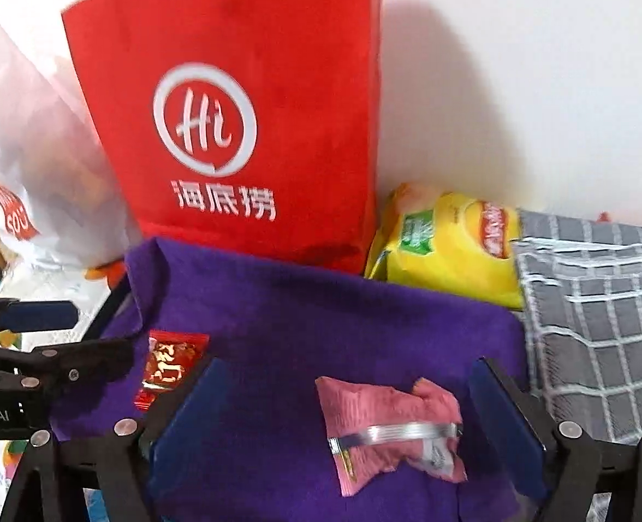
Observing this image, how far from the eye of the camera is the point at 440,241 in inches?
10.52

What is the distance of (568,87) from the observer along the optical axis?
21.7 cm

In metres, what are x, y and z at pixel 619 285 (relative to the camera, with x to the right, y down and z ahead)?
(0.273, 0.021, 0.218)

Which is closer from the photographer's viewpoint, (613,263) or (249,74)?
(249,74)

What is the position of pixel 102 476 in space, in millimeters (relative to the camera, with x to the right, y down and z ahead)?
(-49, 46, 50)

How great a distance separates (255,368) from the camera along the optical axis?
246 mm

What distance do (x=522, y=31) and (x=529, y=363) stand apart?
275mm

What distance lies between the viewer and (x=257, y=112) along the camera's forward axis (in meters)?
0.187

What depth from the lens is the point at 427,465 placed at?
0.538ft

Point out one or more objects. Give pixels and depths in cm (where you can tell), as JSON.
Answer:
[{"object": "yellow packet", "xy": [451, 245], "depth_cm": 26.6}, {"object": "grey checked box", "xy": [614, 310], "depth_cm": 21.2}, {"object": "white plastic bag", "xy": [30, 157]}, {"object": "red paper bag", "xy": [243, 113], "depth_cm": 19.0}, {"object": "red packet", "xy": [172, 365], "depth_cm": 22.6}, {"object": "pink packet", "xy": [391, 425], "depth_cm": 17.0}]

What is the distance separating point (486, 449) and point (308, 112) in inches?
9.09

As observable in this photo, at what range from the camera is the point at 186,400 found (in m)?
0.081

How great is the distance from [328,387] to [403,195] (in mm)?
188

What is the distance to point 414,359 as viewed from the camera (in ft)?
0.786

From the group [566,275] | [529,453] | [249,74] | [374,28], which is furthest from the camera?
[566,275]

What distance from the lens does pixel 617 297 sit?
21.6cm

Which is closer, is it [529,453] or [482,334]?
[529,453]

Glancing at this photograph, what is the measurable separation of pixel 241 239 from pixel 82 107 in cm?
23.9
